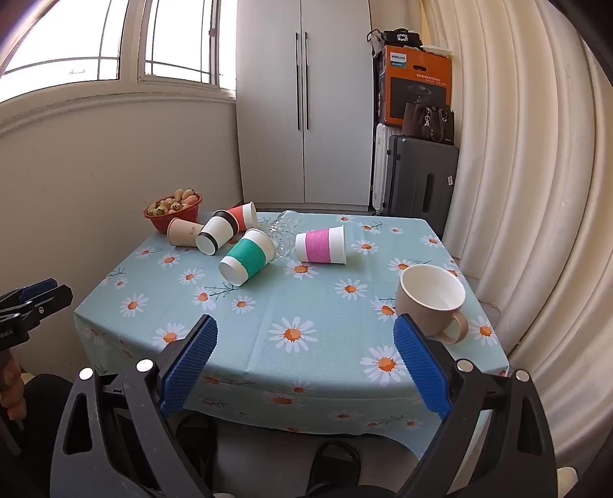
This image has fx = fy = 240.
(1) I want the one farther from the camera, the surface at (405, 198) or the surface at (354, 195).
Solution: surface at (354, 195)
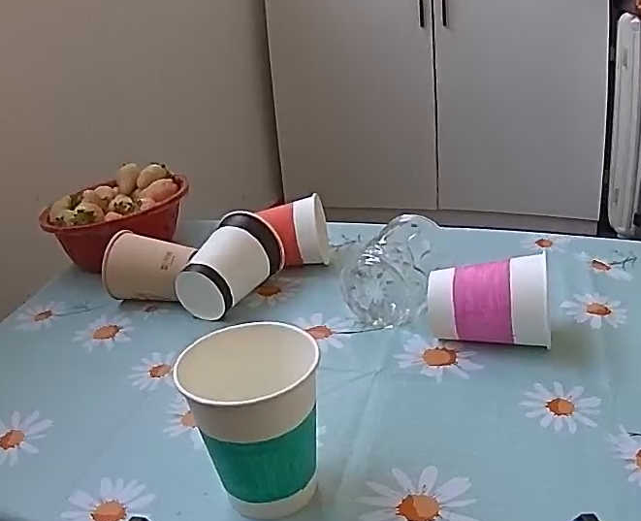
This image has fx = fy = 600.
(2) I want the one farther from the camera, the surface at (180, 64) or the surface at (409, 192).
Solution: surface at (409, 192)
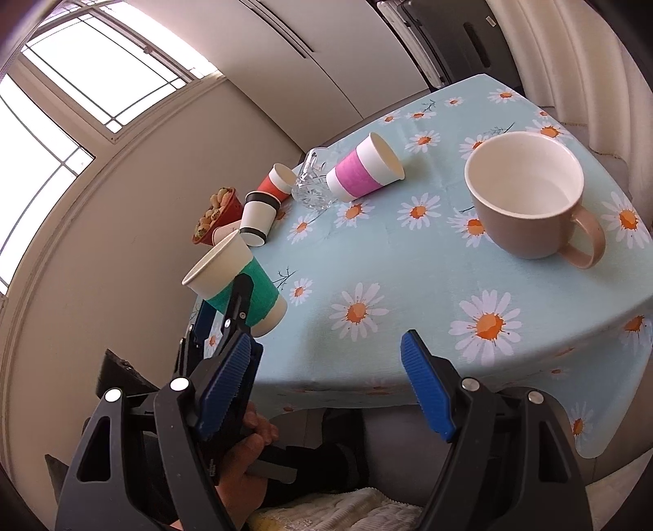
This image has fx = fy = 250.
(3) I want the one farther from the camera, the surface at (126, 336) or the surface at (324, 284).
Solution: surface at (126, 336)
